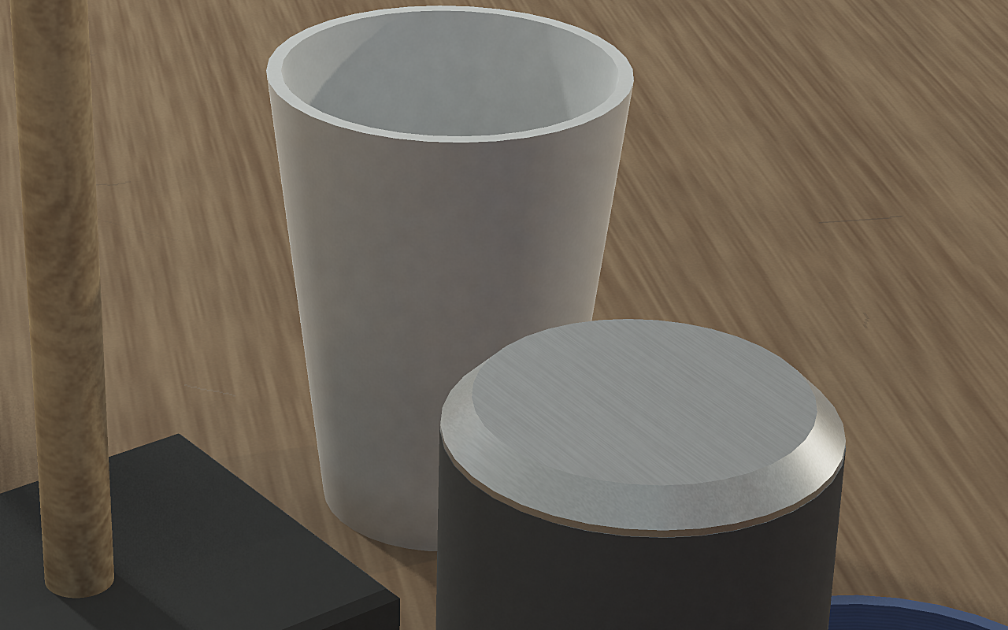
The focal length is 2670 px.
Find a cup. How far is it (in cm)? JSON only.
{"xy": [435, 223], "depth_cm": 51.9}
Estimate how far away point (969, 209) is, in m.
0.728
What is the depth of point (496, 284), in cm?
52.9
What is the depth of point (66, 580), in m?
0.516
